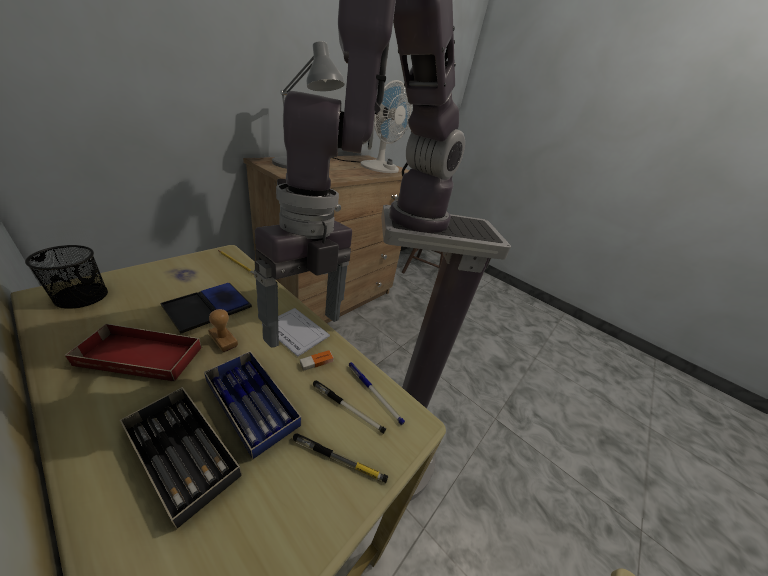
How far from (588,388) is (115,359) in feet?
6.730

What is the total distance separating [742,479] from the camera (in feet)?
4.396

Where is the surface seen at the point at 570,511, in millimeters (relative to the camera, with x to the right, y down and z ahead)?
(714, 855, 1108)

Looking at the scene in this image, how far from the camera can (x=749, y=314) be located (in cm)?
164.4

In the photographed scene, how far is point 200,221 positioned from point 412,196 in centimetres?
116.9

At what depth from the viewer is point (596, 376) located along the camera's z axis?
5.737 feet

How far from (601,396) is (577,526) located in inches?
31.32

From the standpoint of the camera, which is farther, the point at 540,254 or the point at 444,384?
the point at 540,254

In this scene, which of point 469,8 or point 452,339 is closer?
point 452,339

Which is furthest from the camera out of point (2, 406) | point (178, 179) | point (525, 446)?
point (525, 446)

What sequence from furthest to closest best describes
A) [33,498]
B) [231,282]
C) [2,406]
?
1. [231,282]
2. [2,406]
3. [33,498]

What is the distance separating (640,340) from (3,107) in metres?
3.207

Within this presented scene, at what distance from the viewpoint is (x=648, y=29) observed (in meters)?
1.555

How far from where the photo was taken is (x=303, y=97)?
0.276 metres

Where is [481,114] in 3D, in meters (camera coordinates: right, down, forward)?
(0.754, -1.342, 2.239)

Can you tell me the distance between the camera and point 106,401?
0.442 m

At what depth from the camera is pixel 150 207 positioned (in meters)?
1.149

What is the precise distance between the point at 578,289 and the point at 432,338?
1955 mm

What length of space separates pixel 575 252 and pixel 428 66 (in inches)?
85.72

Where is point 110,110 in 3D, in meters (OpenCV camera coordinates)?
(-0.893, -0.580, 0.946)

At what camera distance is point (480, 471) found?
1175mm

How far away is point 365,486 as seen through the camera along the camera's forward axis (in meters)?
0.405

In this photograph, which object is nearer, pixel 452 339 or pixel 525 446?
pixel 452 339
